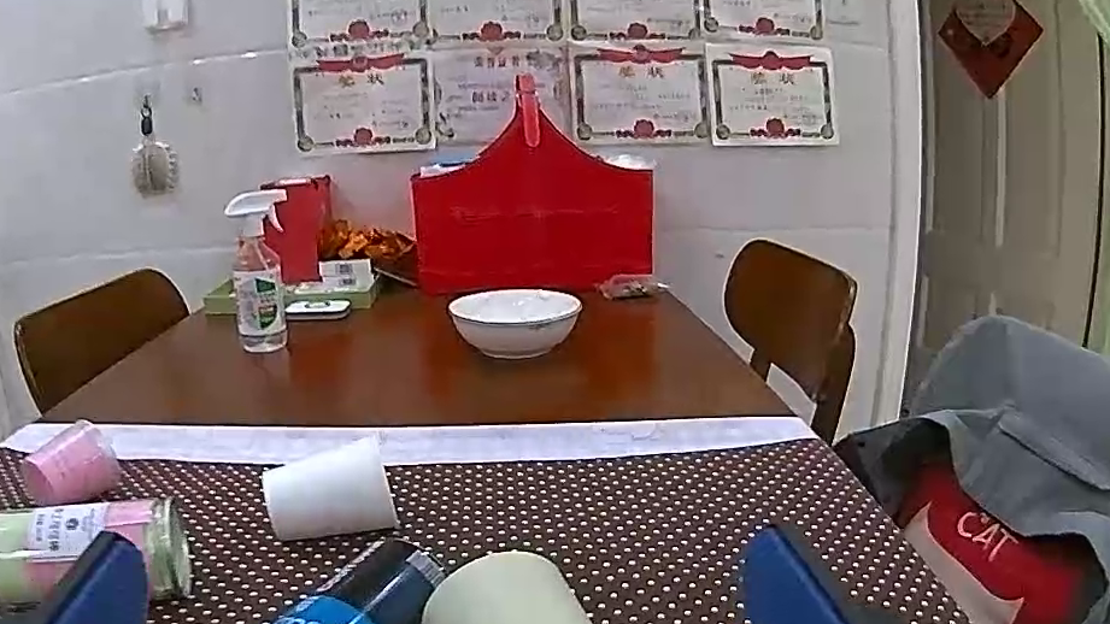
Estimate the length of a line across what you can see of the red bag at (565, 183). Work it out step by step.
Actual size: about 41.3 cm
Edges: (410, 188), (652, 181)
Size in the image = sqrt((652 - 410)^2 + (188 - 181)^2) = 242 px
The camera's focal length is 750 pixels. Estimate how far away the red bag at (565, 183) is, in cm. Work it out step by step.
Distance from the camera = focal length * actual size / size in the image = 750 * 41.3 / 242 = 128.0 cm
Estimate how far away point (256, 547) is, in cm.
51.5
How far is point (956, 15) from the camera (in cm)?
183.4
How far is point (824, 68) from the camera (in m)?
1.319
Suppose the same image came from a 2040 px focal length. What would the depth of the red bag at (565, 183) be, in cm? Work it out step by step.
Distance from the camera = focal length * actual size / size in the image = 2040 * 41.3 / 242 = 348.1 cm
